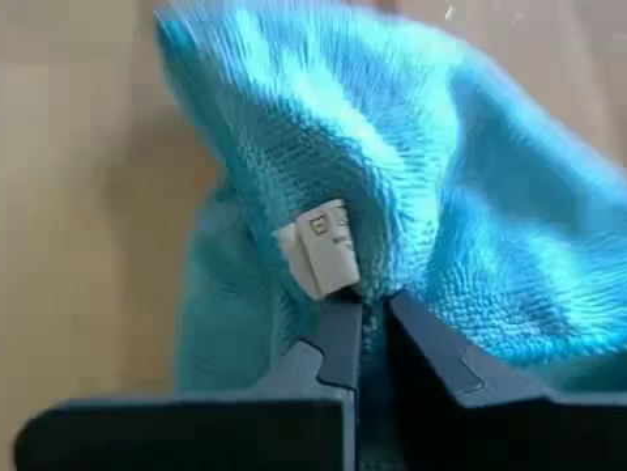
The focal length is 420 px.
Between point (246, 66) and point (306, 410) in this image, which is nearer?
point (306, 410)

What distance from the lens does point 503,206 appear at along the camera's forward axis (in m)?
0.124

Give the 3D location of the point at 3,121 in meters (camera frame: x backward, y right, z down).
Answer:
(-0.145, -0.101, -0.037)

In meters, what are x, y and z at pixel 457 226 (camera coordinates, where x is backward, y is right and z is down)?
(-0.118, 0.041, -0.002)

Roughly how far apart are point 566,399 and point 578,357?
0.085 metres

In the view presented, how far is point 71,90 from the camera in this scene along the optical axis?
14.8 centimetres

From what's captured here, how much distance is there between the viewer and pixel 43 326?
12.7 centimetres

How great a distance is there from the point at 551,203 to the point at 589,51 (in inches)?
3.26

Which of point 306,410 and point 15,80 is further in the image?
point 15,80

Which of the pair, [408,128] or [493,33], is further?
[493,33]

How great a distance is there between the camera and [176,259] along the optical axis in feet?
0.437

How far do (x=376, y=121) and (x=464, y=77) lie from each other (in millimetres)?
37

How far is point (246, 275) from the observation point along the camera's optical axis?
0.390 ft

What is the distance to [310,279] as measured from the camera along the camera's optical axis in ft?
0.331

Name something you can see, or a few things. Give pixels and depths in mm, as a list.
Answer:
- white label tag (324, 249): 100 mm
- cloth (372, 283): 97 mm

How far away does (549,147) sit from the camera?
0.410 ft

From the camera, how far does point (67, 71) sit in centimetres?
15.1

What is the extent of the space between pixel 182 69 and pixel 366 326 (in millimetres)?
87
